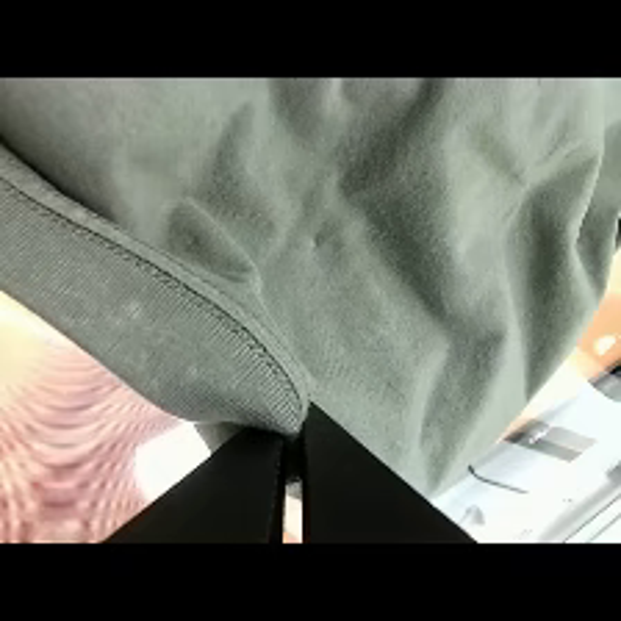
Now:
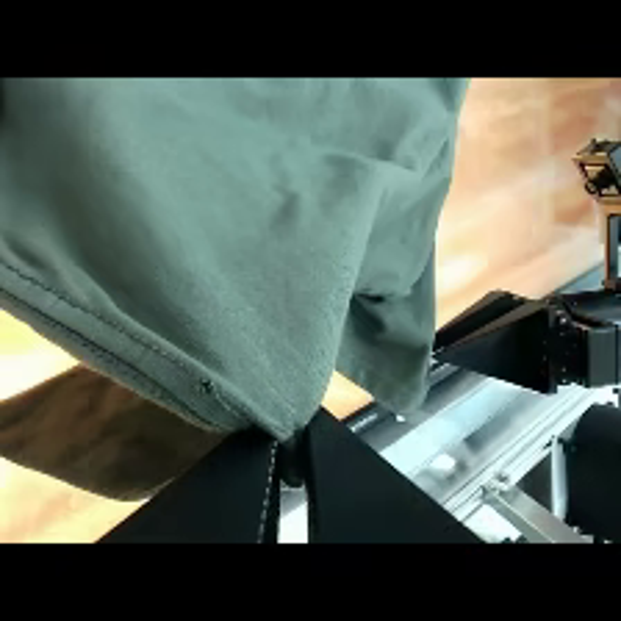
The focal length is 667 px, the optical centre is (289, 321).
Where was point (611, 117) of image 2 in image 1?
out of view
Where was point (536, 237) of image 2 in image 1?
out of view
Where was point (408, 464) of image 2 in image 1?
[583, 473]
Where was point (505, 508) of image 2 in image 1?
out of view
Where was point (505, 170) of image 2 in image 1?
out of view
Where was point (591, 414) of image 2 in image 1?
out of view
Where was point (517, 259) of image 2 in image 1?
out of view
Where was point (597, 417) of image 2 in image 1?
out of view
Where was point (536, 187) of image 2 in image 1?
out of view
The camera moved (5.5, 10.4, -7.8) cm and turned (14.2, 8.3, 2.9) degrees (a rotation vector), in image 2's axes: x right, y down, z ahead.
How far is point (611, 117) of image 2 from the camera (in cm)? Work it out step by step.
Match in image 1: out of view, so can't triangulate
Estimated depth ≈ 70.9 cm
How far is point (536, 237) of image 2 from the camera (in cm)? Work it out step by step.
Match in image 1: out of view, so can't triangulate
Estimated depth ≈ 66.0 cm
